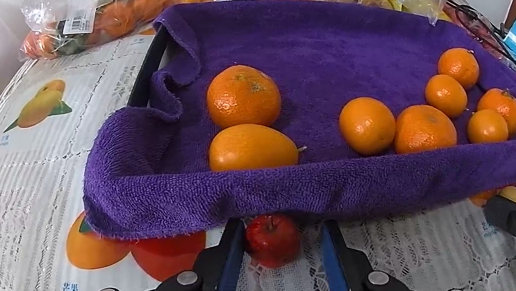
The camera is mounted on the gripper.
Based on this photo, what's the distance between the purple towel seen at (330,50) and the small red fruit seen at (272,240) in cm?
19.2

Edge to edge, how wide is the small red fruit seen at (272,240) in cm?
2.3

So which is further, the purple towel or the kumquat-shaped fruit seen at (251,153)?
purple towel

